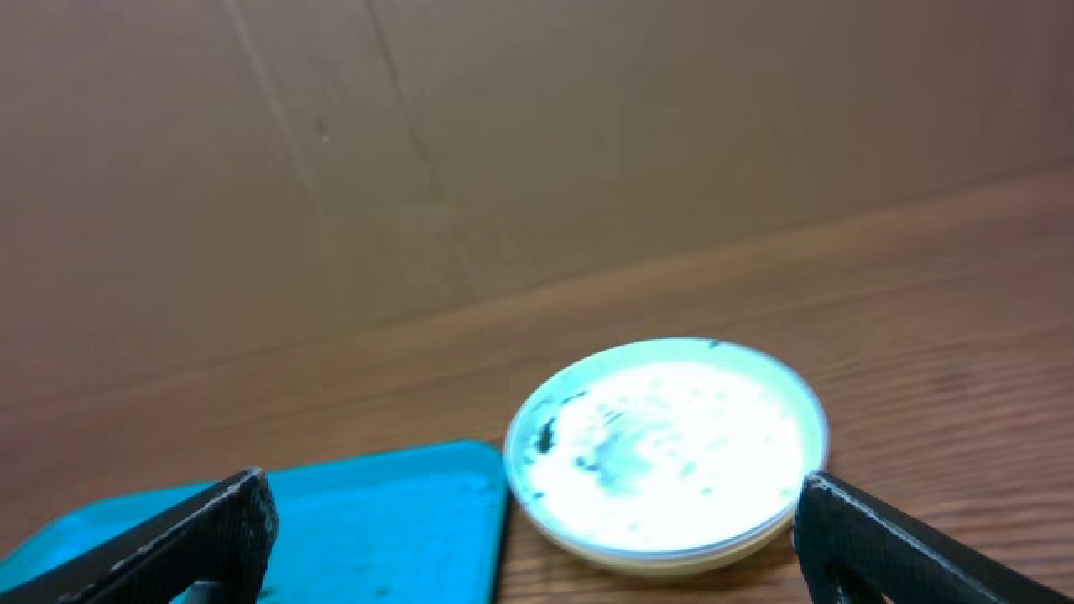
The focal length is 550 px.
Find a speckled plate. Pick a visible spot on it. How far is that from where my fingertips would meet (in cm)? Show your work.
Where the fingertips would meet: at (531, 499), depth: about 9.5 cm
Speckled plate: at (665, 447), depth: about 33.5 cm
Forward = object depth - fingertip depth = 33.5 - 9.5 = 24.0 cm
Right of the fingertips: about 8.2 cm
Down from the fingertips: about 5.6 cm
Total distance = sqrt(forward^2 + right^2 + down^2) = sqrt(24.0^2 + 8.2^2 + 5.6^2) = 26.0 cm
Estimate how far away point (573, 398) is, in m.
0.395
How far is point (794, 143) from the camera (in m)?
0.551
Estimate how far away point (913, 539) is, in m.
0.067
